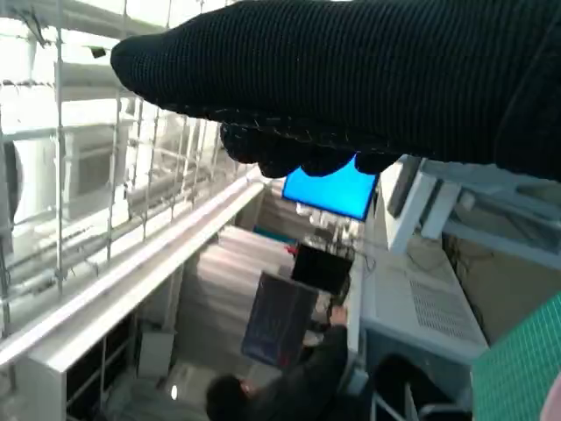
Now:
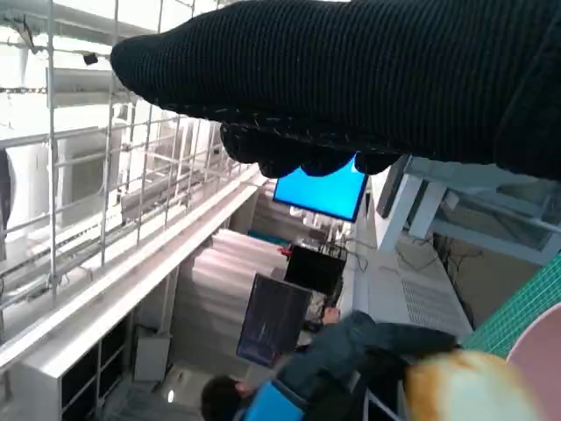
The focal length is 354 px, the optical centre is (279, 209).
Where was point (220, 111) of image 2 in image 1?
on the gripper
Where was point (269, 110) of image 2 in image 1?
on the gripper
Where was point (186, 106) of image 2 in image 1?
on the gripper
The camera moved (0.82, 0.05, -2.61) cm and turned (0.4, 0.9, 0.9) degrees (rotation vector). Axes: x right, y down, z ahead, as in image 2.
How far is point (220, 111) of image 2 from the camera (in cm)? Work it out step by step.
Match in image 1: it moves with the camera, so can't triangulate
Depth ~ 7.4 cm
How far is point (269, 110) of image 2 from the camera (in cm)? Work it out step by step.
Match in image 1: it moves with the camera, so can't triangulate
Depth ~ 6.9 cm
